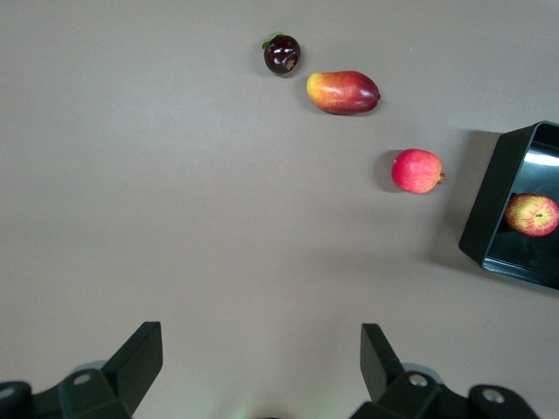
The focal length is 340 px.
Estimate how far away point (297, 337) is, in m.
0.681
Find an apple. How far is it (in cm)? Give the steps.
Pixel: (530, 213)
Edges: (531, 193), (531, 236)
Span in the image = 236 - 193 = 43 px
Physical span ≈ 7.2 cm
Depth = focal length * physical span / span in the image = 340 * 7.2 / 43 = 56.9 cm
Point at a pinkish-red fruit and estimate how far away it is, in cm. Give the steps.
Pixel: (416, 168)
Edges: (414, 192), (423, 150)
Span in the image = sqrt((423 - 414)^2 + (192 - 150)^2) = 43 px
Physical span ≈ 7.0 cm
Depth = focal length * physical span / span in the image = 340 * 7.0 / 43 = 55.3 cm
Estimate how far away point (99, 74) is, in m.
0.615
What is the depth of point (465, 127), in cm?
59.9
